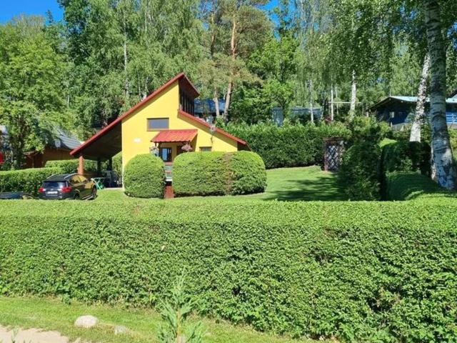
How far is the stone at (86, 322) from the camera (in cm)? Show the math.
Edge pixels: (74, 321), (98, 321)
Real size ≈ 31.4 cm
Size in pixels = 98 - 74 = 24 px
Focal length ≈ 360 px
Distance = focal length × real size / size in pixels = 360 × 31.4 / 24 = 471.0 cm
